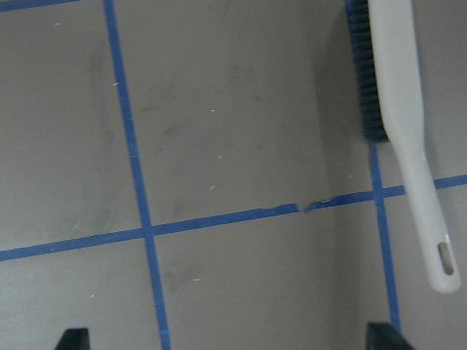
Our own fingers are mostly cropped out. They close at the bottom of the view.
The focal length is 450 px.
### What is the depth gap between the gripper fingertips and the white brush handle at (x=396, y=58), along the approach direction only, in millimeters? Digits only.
267

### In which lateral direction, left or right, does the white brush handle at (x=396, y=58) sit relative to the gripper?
right

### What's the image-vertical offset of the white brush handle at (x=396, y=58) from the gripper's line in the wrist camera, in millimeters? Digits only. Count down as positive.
-135

